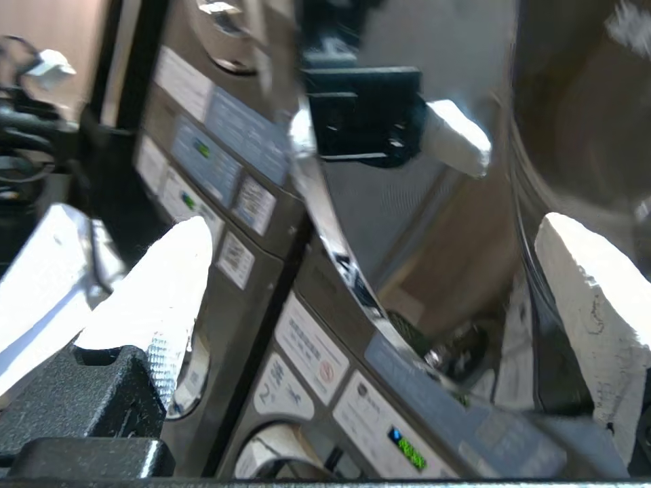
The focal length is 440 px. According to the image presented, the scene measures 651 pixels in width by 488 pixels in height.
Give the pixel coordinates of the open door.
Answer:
[337, 224]

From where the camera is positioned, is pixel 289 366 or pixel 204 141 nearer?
pixel 289 366

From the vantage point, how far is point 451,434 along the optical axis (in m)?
0.572

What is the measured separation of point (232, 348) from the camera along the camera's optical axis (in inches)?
38.99

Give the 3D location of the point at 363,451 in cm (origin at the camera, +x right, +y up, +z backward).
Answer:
(5.9, -32.4, -68.5)

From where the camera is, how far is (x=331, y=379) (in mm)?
733

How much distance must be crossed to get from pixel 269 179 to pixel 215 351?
1.442ft

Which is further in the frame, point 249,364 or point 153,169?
point 153,169

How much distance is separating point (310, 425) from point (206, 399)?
39.8cm

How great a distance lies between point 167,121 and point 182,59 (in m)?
0.160

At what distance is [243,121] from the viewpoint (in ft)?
2.911

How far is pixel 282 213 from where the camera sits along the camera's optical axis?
844 mm

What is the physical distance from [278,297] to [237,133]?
1.137 feet

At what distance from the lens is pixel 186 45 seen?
1.043m

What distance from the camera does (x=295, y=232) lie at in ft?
2.794

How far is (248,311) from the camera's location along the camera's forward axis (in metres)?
0.942

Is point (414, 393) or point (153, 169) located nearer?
point (414, 393)

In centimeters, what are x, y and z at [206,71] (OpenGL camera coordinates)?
(-26.2, 38.2, -98.0)
